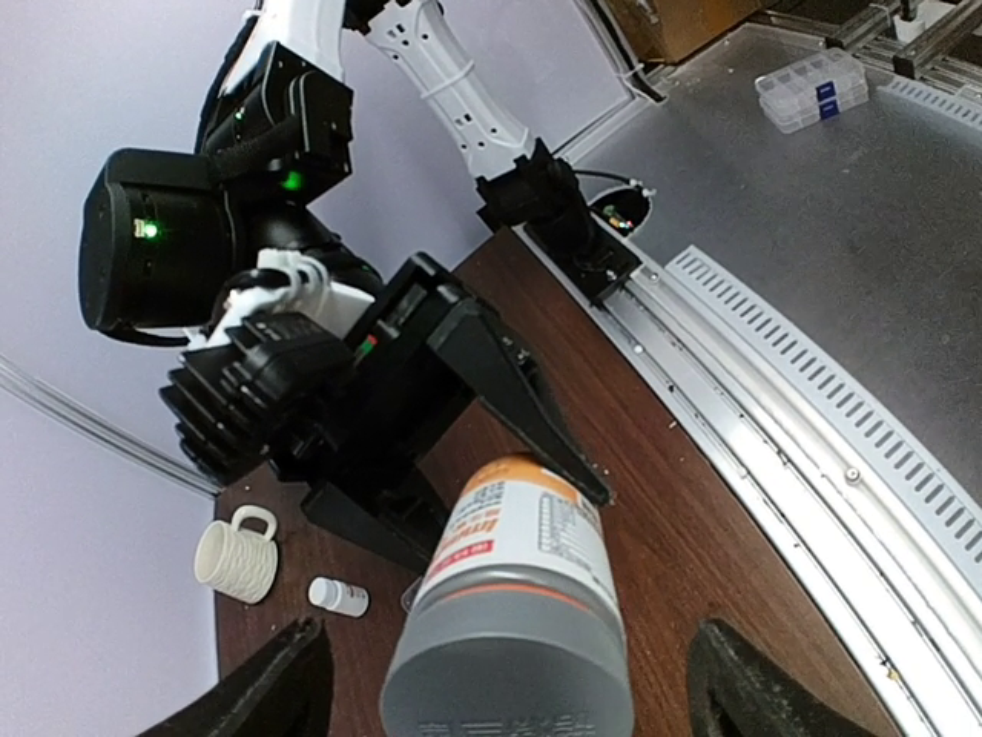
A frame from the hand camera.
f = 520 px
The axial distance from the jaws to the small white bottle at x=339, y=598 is 11 inches.
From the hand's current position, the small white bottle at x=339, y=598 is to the left.
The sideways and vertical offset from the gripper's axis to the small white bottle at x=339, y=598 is 7 inches to the left and 12 inches down.
